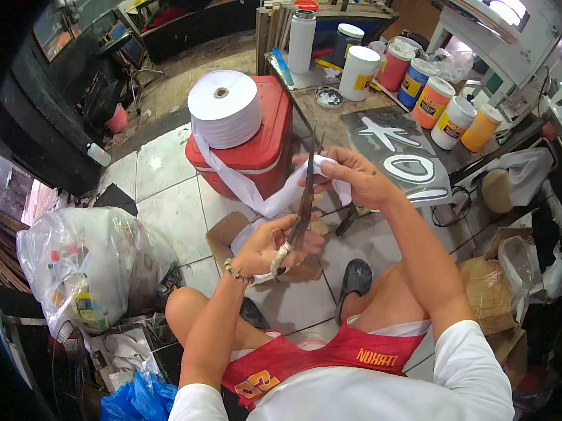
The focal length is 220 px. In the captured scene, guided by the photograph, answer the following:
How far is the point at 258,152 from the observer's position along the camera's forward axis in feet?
2.06

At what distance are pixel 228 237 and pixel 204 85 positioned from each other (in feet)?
1.53

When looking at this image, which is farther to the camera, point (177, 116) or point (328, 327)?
point (177, 116)

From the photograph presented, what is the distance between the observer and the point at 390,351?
0.35 metres

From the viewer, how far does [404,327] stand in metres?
0.35

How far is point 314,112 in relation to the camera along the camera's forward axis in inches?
23.12

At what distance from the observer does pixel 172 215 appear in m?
0.93

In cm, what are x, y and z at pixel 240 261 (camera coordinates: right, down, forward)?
(-6.7, 8.1, 33.9)

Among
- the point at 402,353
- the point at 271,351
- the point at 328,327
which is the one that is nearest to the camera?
the point at 402,353

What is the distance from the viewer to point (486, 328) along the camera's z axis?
14.40 inches

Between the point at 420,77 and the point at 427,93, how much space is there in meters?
0.06

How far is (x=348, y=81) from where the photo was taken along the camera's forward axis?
553 millimetres

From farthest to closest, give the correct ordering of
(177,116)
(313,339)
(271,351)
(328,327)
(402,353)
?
(177,116)
(328,327)
(313,339)
(271,351)
(402,353)

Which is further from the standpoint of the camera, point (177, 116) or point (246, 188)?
point (177, 116)

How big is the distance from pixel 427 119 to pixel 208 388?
2.854 ft

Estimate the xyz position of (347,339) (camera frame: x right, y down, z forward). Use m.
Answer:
(0.152, 0.313, 0.437)

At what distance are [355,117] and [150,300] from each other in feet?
3.32

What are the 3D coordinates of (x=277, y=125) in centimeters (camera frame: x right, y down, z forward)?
(-1.5, -27.0, 65.5)

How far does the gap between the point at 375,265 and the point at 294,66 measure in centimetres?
83.7

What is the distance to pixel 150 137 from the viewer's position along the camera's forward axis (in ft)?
3.64

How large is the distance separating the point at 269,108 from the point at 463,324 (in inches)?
30.56

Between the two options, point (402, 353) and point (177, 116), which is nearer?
point (402, 353)

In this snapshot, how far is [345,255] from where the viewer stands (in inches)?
32.54
